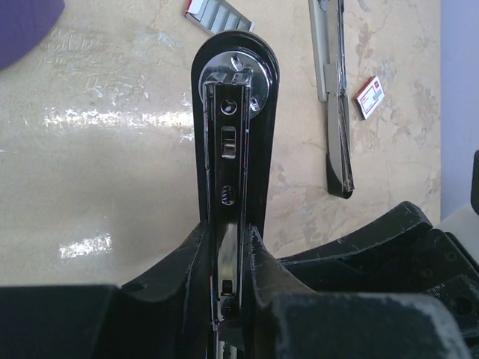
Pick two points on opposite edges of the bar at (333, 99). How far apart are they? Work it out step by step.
True span ≈ 3.9 cm
Opposite edges: (319, 100), (348, 98)
Span in the image = √((348 − 319)² + (100 − 98)²) = 29 px
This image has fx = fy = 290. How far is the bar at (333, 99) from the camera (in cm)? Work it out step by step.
Depth = focal length × true span / span in the image = 290 × 3.9 / 29 = 39.0 cm
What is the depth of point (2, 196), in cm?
21.1
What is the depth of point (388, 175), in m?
0.519
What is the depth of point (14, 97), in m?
0.212
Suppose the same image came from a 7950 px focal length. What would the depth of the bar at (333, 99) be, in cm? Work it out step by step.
Depth = focal length × true span / span in the image = 7950 × 3.9 / 29 = 1069.1 cm
